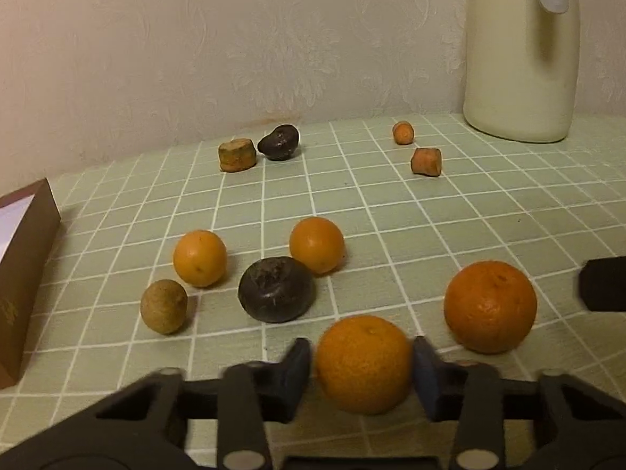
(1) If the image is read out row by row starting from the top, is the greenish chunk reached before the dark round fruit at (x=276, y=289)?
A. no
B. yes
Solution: B.
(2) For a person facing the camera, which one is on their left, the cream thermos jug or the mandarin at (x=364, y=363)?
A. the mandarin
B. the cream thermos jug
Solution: B.
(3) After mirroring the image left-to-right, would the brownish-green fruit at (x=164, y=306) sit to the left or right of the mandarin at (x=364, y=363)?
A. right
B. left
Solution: A.
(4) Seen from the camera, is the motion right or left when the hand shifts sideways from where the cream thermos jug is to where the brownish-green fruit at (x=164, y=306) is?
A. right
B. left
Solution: B.
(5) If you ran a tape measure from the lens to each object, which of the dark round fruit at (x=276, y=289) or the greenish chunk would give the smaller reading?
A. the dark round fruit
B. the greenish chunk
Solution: A.
